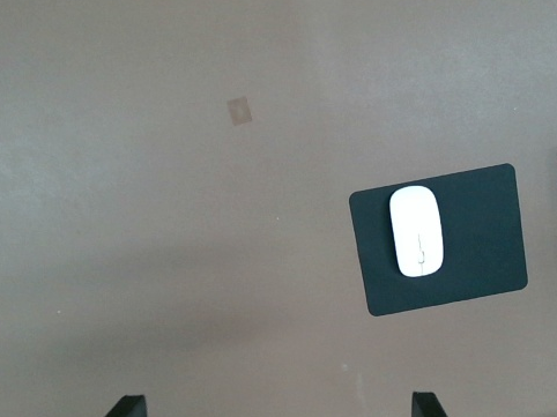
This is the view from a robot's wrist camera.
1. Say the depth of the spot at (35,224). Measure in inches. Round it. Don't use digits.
twenty-three inches
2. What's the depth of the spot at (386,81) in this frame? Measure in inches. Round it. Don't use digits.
twenty-one inches
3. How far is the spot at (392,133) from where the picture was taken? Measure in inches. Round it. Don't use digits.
twenty-one inches
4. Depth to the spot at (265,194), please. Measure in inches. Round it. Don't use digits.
twenty-two inches
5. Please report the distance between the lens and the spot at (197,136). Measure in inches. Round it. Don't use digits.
twenty-two inches
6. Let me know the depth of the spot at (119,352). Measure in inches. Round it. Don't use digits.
twenty-three inches
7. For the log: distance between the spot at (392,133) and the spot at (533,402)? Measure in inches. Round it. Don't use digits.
sixteen inches
